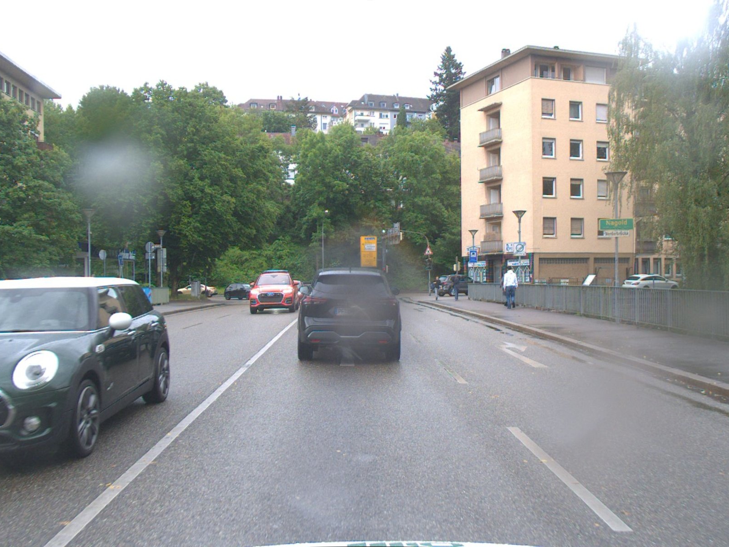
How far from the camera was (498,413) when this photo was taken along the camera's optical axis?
7.97 meters

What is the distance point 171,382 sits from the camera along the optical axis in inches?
361

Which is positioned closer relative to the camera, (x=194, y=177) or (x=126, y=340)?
(x=126, y=340)

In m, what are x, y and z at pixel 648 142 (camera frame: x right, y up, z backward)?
(16.33, 7.17, -42.27)

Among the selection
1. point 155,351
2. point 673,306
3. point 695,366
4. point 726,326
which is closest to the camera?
point 155,351

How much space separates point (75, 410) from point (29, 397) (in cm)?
37

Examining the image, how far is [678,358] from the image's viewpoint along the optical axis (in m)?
12.2

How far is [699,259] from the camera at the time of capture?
44967 millimetres

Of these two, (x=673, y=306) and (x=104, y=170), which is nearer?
(x=673, y=306)

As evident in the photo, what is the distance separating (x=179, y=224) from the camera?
55.9m

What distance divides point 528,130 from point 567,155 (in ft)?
12.0

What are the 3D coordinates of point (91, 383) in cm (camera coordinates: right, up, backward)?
(-229, -88, -619)

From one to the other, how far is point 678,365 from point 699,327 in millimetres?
6054

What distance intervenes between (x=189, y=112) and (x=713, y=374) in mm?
50003

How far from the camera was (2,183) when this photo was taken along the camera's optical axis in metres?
40.6

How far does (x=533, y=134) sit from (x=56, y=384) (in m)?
52.5

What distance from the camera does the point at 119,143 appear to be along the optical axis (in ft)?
175

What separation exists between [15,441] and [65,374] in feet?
2.04

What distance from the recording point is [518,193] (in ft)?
187

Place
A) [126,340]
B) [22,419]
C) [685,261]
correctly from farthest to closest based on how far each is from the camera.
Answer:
[685,261] → [126,340] → [22,419]

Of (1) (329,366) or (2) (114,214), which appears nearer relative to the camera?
(1) (329,366)

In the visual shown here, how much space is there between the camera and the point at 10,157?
40.6 m

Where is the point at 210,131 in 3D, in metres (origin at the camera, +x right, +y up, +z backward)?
(-12.10, 10.60, -57.78)
